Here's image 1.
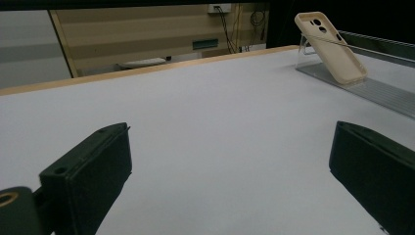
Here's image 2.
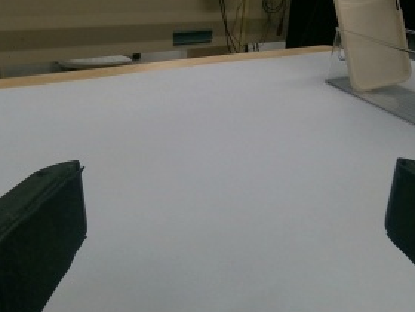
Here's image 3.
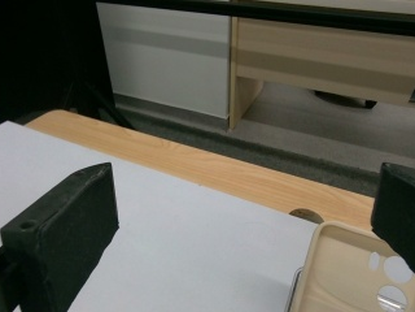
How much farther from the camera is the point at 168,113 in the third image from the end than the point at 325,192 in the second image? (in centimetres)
5.1 centimeters.
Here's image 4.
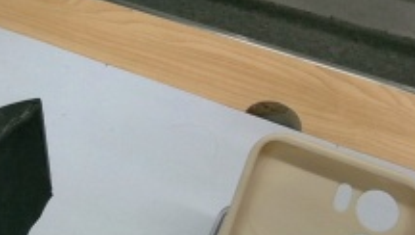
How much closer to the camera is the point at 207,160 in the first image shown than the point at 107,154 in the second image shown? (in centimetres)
5.0 centimeters.
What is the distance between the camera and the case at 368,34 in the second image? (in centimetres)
Roughly 42.9 centimeters.
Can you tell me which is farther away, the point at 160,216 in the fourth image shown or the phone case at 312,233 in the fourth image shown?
The point at 160,216 in the fourth image shown.
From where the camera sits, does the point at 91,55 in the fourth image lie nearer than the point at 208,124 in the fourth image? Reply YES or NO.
NO.
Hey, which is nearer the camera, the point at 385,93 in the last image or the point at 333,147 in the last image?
The point at 333,147 in the last image.
